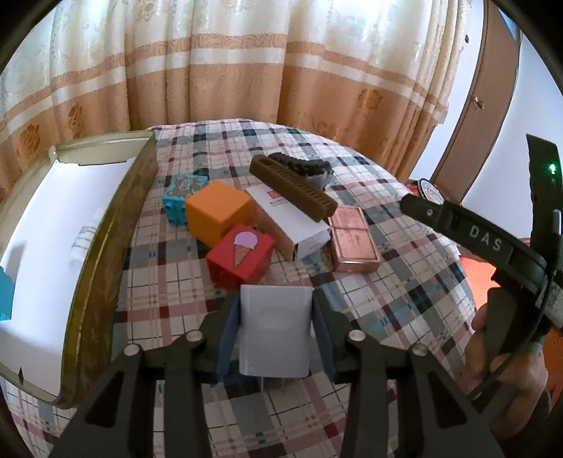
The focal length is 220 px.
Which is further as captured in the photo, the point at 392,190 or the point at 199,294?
the point at 392,190

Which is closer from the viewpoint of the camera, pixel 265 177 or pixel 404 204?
pixel 404 204

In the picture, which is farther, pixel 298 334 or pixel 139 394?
pixel 298 334

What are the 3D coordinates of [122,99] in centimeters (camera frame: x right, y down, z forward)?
(-30.3, -28.0, 27.4)

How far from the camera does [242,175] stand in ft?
0.820

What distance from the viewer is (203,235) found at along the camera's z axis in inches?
6.59

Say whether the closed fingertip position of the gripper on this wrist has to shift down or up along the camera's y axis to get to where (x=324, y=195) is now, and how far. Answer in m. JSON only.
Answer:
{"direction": "up", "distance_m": 0.075}

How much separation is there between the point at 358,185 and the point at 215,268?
0.718ft

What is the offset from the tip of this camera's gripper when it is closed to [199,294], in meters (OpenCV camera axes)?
(-0.055, 0.004, 0.016)

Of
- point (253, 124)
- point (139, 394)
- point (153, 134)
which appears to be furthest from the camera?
point (253, 124)

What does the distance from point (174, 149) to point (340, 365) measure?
32.5 cm

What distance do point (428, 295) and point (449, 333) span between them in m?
0.045

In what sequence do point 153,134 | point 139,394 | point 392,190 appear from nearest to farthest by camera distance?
point 139,394 < point 153,134 < point 392,190

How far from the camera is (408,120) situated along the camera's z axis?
1.621 ft

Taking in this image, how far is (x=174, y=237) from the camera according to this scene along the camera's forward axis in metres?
0.177

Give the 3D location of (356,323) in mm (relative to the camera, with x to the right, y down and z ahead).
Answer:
(61, 62, 146)

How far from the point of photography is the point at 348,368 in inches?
2.53

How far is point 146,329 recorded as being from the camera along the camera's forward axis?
0.121 meters

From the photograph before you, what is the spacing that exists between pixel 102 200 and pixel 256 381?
229 millimetres

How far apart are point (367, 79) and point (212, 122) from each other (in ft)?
1.640

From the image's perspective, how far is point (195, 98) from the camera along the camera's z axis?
33.4cm

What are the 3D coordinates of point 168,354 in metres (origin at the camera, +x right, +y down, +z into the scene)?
(-0.039, 0.042, 0.064)

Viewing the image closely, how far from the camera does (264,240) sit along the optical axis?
5.83 inches

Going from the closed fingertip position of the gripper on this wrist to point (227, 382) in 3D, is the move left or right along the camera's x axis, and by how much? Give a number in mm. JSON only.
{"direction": "left", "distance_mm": 29}

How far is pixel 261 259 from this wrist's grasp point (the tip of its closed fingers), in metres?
0.026

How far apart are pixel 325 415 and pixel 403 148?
29.62 inches

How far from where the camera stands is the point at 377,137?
0.575 metres
